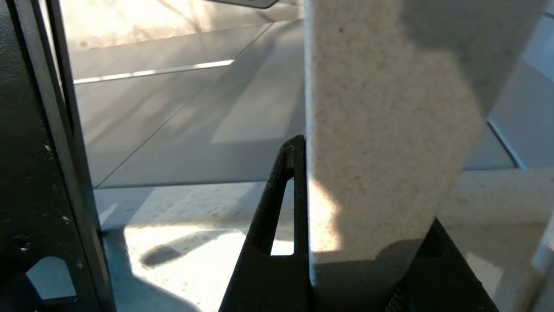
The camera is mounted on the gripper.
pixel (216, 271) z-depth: 21 centimetres
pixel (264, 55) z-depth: 61 centimetres
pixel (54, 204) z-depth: 16 centimetres
